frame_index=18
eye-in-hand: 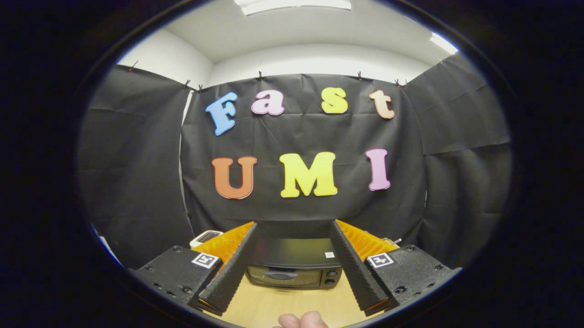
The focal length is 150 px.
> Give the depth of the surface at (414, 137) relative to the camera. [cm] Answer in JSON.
{"result_cm": 85.8}
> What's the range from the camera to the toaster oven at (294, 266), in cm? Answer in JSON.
{"result_cm": 37.5}
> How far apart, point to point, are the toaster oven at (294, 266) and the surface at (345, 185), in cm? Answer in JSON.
{"result_cm": 65.7}
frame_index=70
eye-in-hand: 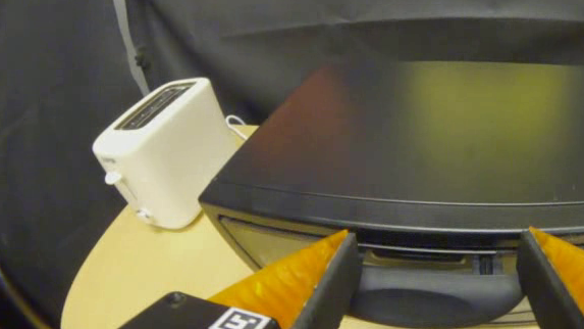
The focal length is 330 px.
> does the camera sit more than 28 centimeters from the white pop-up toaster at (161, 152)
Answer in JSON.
{"result": true}
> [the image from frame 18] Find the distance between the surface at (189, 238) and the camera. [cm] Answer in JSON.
{"result_cm": 77.9}
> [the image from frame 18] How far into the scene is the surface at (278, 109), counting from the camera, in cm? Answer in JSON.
{"result_cm": 95.6}
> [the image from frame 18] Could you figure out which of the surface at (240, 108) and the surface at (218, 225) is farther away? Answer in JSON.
{"result": "surface at (240, 108)"}
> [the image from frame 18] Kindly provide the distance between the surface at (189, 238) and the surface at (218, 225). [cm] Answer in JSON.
{"result_cm": 35.3}
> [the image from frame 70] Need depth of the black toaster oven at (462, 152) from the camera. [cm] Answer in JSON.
{"result_cm": 18.0}
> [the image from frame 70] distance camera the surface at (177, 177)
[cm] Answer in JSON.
{"result_cm": 45.2}
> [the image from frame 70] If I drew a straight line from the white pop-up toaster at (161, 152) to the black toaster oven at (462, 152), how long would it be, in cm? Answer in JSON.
{"result_cm": 37.3}
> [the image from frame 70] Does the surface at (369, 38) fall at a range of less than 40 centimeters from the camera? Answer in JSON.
{"result": false}
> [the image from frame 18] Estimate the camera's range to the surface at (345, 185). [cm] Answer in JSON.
{"result_cm": 89.5}
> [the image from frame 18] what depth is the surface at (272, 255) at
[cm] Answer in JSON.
{"result_cm": 45.4}
